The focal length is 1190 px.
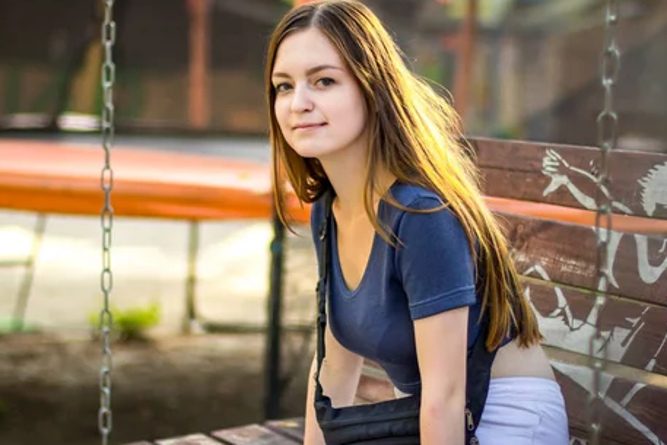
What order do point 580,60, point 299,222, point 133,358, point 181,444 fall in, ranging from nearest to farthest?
point 181,444, point 299,222, point 133,358, point 580,60

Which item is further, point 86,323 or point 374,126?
point 86,323

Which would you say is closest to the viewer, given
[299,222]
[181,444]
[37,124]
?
[181,444]

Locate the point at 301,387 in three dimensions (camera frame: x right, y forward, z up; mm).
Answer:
(-149, 5529, -765)

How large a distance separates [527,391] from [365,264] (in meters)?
0.36

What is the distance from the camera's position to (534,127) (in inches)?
435

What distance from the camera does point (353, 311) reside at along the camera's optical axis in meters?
2.10

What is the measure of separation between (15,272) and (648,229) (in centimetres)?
513

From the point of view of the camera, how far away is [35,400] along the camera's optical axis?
553 centimetres

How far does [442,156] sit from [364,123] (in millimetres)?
154

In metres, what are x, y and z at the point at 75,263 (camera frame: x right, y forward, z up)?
(-1.85, 8.58, -0.29)

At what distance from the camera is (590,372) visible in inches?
108

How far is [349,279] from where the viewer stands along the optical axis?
7.07ft

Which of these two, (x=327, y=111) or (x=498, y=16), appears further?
(x=498, y=16)

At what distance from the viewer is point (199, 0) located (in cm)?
999

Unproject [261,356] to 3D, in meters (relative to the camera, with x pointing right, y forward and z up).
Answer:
(-0.39, 6.56, -0.74)

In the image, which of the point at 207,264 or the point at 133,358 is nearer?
the point at 133,358

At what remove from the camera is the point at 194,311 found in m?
7.10

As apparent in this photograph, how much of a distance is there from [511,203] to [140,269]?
485 centimetres

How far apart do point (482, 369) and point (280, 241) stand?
2.36m

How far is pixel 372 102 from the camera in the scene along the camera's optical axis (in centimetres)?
212

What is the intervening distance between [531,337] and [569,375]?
695mm

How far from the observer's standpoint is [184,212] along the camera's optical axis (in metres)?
5.06
